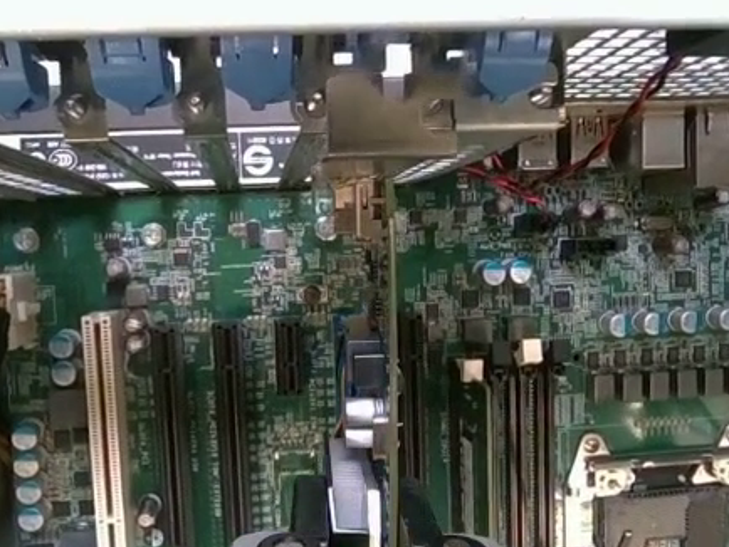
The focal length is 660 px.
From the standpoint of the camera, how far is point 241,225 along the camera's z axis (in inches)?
8.72

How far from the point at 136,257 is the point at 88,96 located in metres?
0.116

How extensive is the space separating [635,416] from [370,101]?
0.181 m

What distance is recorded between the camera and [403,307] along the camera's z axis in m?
0.231

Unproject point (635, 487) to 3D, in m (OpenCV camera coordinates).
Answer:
(0.098, 0.078, 0.245)

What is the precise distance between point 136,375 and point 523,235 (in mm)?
141

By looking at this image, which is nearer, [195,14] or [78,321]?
[195,14]

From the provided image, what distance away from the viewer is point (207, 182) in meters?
0.199

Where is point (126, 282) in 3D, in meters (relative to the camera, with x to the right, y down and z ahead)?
(-0.080, 0.003, 0.215)

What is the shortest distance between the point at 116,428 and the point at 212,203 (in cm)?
8.0

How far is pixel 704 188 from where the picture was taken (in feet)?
0.769

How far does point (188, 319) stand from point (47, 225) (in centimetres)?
5.6

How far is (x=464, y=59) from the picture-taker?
0.115 metres

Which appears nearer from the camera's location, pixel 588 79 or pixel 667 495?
pixel 588 79

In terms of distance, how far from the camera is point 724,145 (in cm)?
21.6

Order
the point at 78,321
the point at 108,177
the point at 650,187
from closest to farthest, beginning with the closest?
the point at 108,177 < the point at 78,321 < the point at 650,187

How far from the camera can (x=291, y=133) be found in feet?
0.398

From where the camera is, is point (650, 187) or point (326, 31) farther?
point (650, 187)

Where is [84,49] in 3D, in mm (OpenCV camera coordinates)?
(-45, -36, 104)

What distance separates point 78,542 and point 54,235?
0.339 ft

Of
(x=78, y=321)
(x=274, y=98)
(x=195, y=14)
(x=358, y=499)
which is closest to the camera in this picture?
(x=195, y=14)

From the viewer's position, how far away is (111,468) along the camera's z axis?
0.675 ft

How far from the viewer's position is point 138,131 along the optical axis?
4.40 inches
